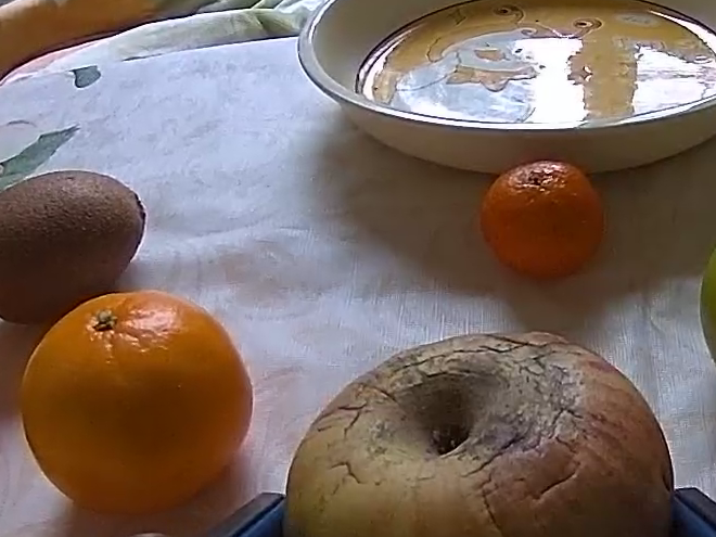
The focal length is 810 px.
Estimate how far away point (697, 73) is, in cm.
31.5
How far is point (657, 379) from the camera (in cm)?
20.9
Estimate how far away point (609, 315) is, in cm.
22.8
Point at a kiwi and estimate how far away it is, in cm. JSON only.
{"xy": [54, 238], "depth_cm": 23.1}
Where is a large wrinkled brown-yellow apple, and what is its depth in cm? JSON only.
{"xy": [482, 493], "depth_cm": 11.5}
